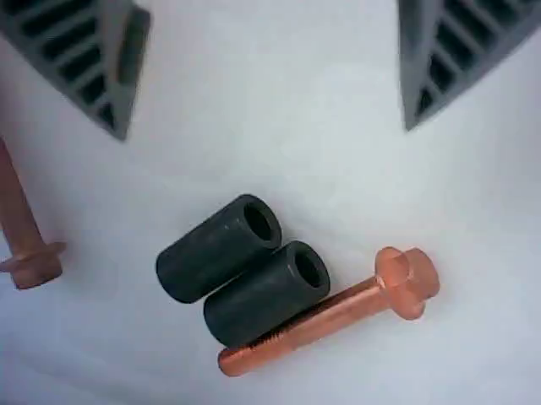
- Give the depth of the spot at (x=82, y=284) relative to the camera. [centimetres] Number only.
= 18.4
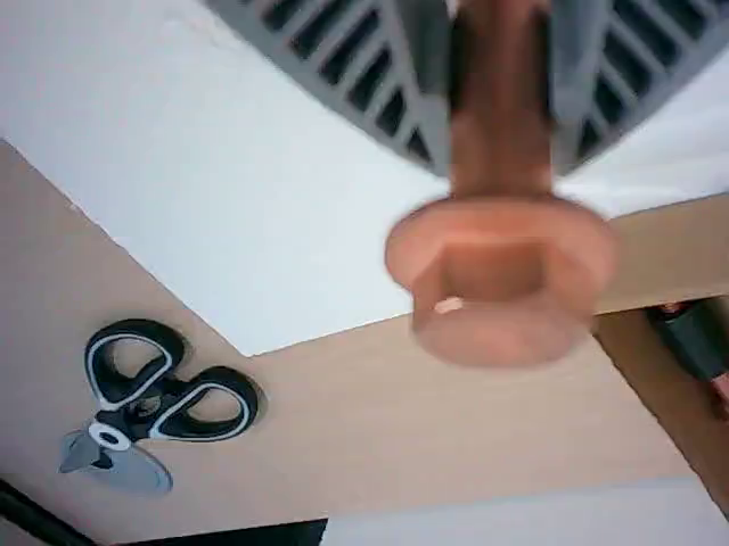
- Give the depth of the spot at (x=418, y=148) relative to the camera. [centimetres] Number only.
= 8.3
